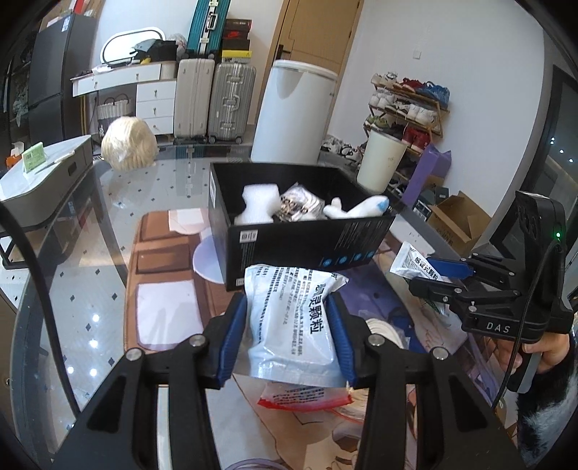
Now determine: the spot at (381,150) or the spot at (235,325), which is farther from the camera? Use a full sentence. Of the spot at (381,150) and the spot at (235,325), the one farther from the camera is the spot at (381,150).
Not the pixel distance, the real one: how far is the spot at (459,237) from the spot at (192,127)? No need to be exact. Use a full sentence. The spot at (459,237) and the spot at (192,127) are 212 cm apart.
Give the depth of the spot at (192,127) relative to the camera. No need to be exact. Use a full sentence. The spot at (192,127) has a depth from the camera of 159 cm.
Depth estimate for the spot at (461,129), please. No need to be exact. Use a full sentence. Relative to the camera, the spot at (461,129) sits at a depth of 109 cm.
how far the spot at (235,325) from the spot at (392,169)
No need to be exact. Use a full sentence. The spot at (235,325) and the spot at (392,169) sit about 44 cm from each other.
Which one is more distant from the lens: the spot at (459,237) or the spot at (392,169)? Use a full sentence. Comparing the spot at (392,169) and the spot at (459,237), the more distant object is the spot at (459,237).
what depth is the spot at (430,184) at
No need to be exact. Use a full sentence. The range from the camera to the spot at (430,184) is 130 cm.
